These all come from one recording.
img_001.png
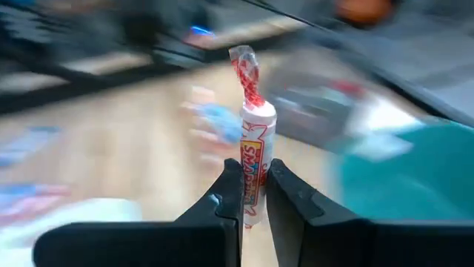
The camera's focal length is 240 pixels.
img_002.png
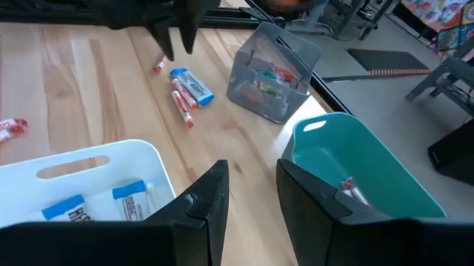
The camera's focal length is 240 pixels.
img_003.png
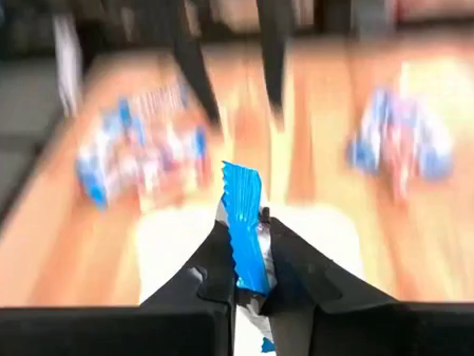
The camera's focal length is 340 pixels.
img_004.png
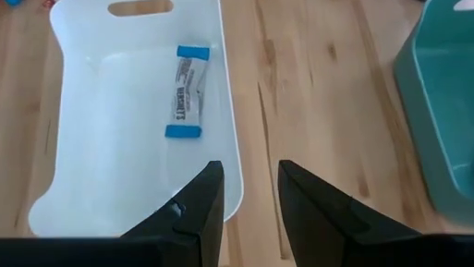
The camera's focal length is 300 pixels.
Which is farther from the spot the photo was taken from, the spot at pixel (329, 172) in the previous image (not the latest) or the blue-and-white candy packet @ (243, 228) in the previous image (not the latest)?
the spot at pixel (329, 172) in the previous image (not the latest)
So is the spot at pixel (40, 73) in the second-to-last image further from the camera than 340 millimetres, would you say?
yep
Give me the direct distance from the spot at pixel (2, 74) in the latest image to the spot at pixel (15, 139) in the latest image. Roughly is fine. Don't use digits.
seventy-six millimetres
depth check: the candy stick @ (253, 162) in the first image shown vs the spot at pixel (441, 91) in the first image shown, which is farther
the spot at pixel (441, 91) in the first image shown
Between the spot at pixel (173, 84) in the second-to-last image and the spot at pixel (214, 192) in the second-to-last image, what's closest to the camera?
the spot at pixel (214, 192) in the second-to-last image
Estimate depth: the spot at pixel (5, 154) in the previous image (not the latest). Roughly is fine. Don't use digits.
four hundred eleven millimetres
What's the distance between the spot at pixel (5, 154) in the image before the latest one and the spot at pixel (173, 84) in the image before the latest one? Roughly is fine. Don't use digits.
two hundred thirty millimetres
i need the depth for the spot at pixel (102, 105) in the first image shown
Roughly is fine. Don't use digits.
four hundred fifty-nine millimetres
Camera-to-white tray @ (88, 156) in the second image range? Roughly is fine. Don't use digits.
two hundred sixteen millimetres
